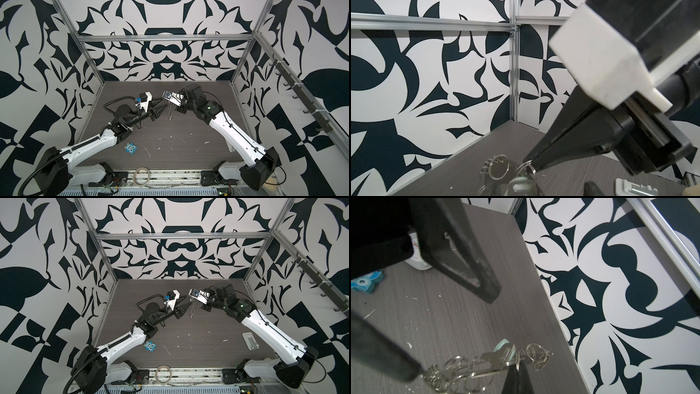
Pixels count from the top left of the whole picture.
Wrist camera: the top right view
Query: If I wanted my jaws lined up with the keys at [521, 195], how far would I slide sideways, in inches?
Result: 0.6in to the left
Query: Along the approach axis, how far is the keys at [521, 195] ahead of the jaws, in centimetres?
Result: 3.2cm
